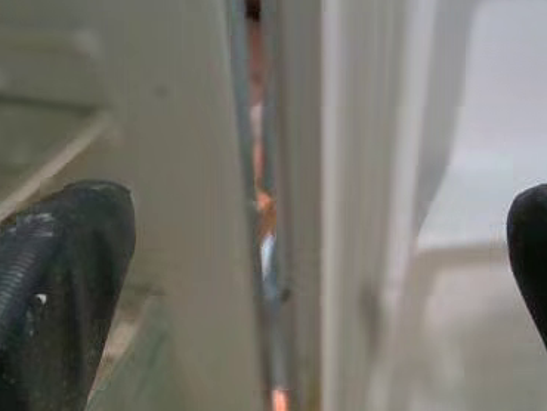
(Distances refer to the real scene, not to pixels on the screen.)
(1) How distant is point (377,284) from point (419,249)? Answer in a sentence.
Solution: It comes to 0.032m.
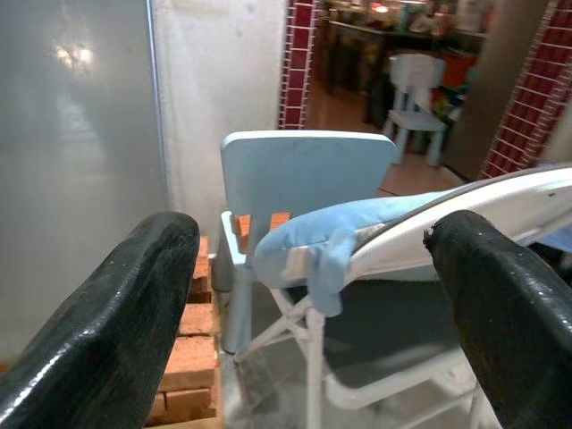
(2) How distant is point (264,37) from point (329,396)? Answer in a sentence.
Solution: It comes to 0.825m.
